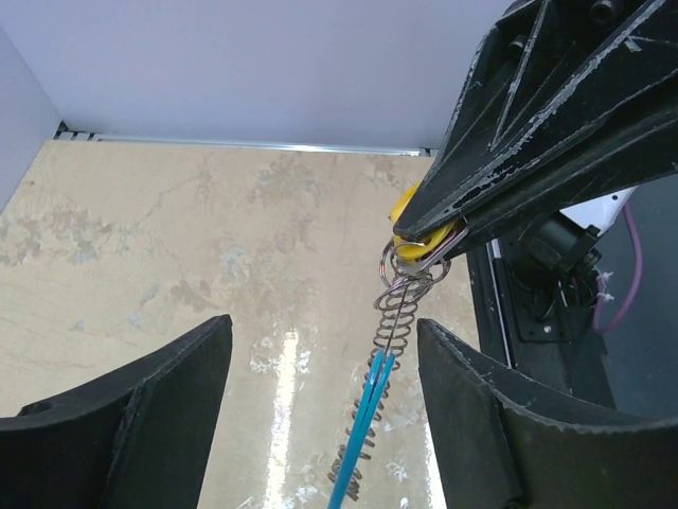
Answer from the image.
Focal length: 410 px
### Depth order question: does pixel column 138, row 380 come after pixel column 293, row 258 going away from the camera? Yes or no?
No.

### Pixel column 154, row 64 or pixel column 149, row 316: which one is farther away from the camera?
Pixel column 154, row 64.

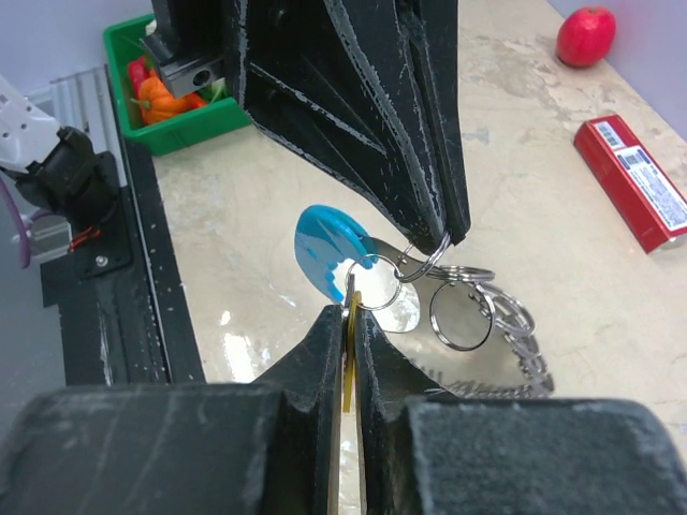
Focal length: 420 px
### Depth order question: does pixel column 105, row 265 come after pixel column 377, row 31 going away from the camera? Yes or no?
Yes.

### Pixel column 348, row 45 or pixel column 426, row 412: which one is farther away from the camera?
Pixel column 348, row 45.

